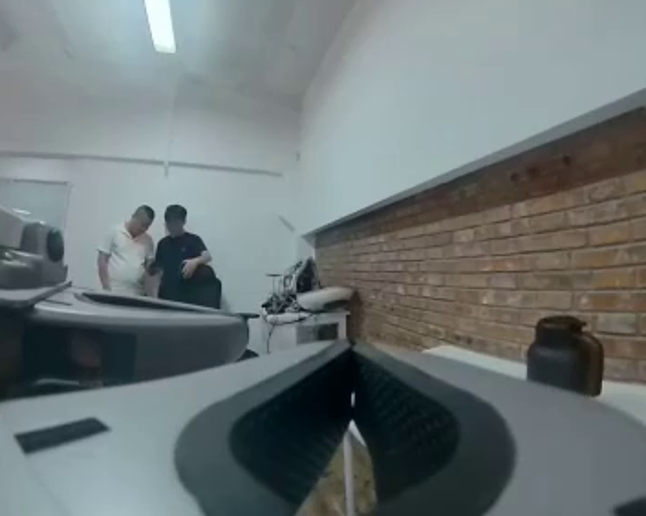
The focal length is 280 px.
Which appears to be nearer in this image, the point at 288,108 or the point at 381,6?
the point at 381,6

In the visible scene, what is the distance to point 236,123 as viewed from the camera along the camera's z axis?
2793mm

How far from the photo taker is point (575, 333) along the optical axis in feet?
1.298

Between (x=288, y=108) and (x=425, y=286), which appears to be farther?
(x=288, y=108)

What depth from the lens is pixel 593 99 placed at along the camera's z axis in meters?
0.382

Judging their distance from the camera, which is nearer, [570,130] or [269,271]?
[570,130]

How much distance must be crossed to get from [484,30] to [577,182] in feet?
1.928

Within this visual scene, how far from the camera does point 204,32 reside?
1897mm

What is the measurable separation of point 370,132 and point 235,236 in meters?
1.845

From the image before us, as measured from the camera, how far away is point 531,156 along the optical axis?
2.241 ft

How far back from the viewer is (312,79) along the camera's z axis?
2.611 meters

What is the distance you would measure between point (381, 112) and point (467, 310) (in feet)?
3.458

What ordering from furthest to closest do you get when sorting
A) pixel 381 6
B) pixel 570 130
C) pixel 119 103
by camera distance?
pixel 119 103
pixel 381 6
pixel 570 130

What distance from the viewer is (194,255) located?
238.7cm

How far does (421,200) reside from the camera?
1242 millimetres

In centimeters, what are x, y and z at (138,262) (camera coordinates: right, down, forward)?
(-158.0, 7.9, 221.2)

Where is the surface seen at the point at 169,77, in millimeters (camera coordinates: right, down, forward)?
(-1795, -1930, 2543)

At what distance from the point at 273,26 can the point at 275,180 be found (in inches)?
60.04

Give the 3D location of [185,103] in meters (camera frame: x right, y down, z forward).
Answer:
(-1.550, -1.621, 2.617)

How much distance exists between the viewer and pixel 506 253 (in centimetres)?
81.5

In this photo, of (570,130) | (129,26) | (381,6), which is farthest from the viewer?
(129,26)

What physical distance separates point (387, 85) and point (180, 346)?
1.497m

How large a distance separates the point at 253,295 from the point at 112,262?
1.308 metres
